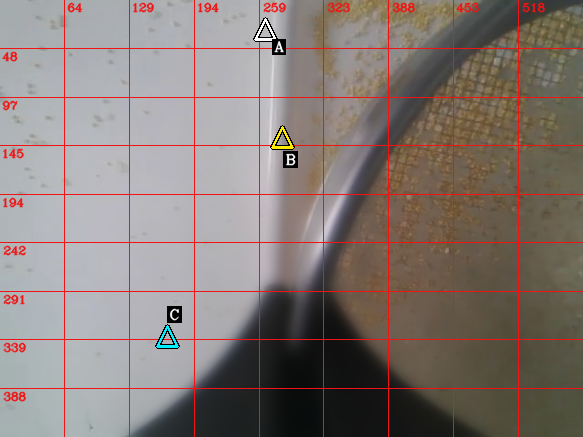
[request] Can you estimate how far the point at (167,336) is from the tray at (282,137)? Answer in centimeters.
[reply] ~10.1 cm
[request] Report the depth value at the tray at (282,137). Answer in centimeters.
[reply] Looks like 19.3 cm.
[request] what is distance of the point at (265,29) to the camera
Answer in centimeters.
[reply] 19.3 cm from the camera.
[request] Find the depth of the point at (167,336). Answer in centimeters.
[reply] Its depth is about 19.9 cm.
